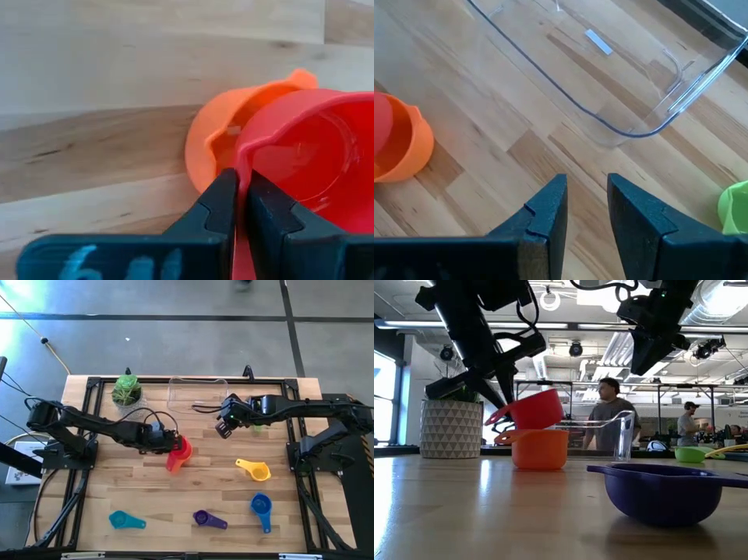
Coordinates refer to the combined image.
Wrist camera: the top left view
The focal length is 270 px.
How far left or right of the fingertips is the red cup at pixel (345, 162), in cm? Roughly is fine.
6 centimeters right.
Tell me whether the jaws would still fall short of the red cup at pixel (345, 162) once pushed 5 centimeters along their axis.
No.
